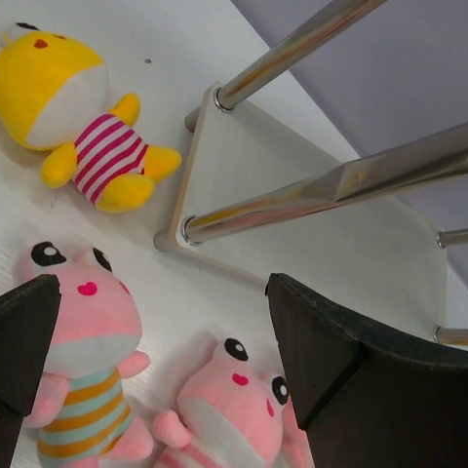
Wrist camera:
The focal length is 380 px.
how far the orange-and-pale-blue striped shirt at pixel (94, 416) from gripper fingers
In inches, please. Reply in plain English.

Distance from the claw tips to the orange-and-pale-blue striped shirt at pixel (94, 416) is estimated at 7.9 inches.

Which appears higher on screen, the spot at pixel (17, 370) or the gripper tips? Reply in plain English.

The gripper tips are higher in the photo.

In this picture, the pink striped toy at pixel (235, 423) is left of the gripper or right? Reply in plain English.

To center on the pink striped toy at pixel (235, 423), the arm must translate right.

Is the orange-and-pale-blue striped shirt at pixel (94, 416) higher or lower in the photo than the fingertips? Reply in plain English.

In the photo, the orange-and-pale-blue striped shirt at pixel (94, 416) appears lower than the fingertips.

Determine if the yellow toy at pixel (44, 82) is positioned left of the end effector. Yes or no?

yes

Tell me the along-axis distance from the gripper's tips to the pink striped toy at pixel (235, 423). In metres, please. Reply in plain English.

The remaining forward travel before the fingers are even with the pink striped toy at pixel (235, 423) is 0.006 metres.

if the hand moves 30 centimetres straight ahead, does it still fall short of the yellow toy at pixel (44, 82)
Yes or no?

no

